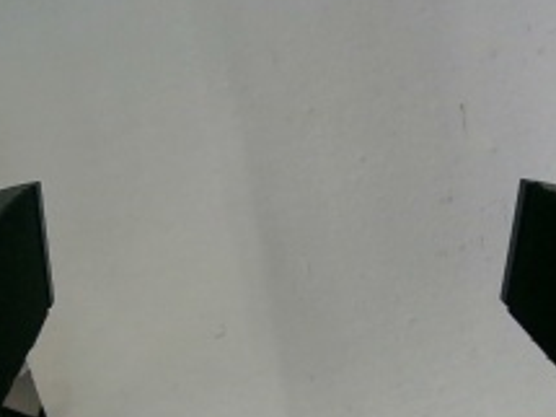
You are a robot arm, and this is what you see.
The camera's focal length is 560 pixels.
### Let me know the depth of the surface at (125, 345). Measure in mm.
Roughly 283 mm.

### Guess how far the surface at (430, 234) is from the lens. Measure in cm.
The camera is 28.7 cm from the surface at (430, 234).

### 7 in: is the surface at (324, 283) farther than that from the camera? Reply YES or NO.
YES

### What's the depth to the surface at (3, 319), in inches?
3.2 in from the camera.

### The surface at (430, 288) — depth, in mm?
295 mm from the camera.

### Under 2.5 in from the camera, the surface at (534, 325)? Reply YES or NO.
NO

